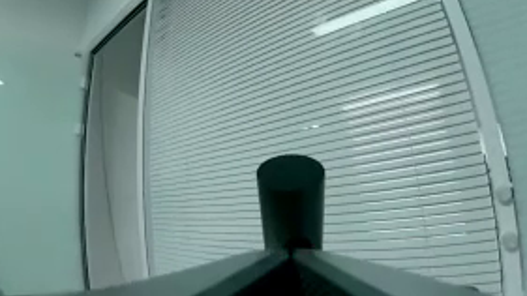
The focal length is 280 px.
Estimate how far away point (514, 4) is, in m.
0.519
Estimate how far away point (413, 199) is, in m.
0.592
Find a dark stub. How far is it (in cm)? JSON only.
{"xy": [287, 197], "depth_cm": 15.6}
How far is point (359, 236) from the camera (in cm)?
64.2
